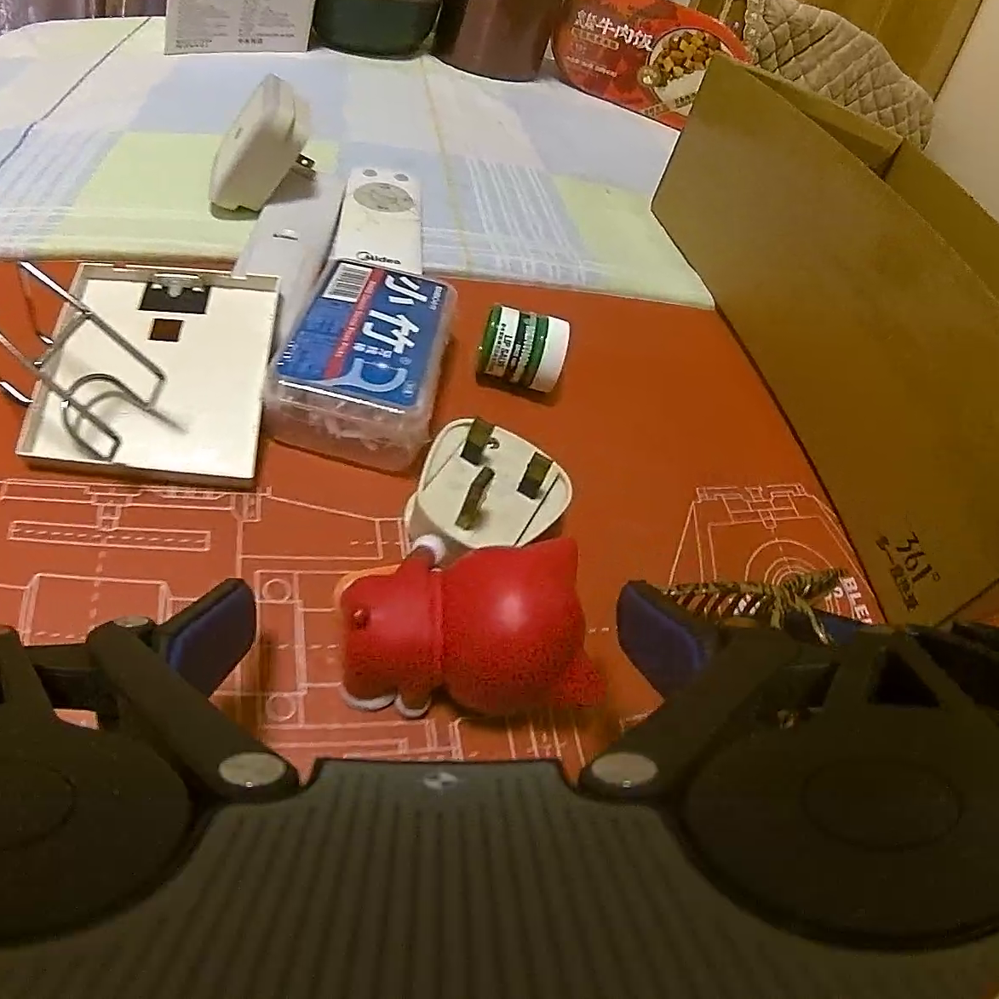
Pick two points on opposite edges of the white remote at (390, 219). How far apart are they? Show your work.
Physical size ≈ 4.2 cm
Edges: (338, 212), (420, 224)
Size in the image = √((420 − 338)² + (224 − 212)²) = 83 px
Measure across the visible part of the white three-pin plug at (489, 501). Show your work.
Physical size ≈ 4.7 cm
Edges: (420, 472), (554, 529)
Size in the image = √((554 − 420)² + (529 − 472)²) = 146 px
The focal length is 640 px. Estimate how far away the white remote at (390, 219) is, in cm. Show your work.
Distance = focal length × physical size ÷ size in the image = 640 × 4.2 ÷ 83 = 32.4 cm
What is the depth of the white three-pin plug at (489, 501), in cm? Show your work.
Distance = focal length × physical size ÷ size in the image = 640 × 4.7 ÷ 146 = 20.6 cm
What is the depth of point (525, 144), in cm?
44.5
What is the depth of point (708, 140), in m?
0.35
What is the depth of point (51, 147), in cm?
32.4
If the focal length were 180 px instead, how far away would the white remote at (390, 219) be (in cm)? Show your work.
Distance = focal length × physical size ÷ size in the image = 180 × 4.2 ÷ 83 = 9.1 cm
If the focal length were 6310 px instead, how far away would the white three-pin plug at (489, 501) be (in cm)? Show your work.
Distance = focal length × physical size ÷ size in the image = 6310 × 4.7 ÷ 146 = 203.1 cm
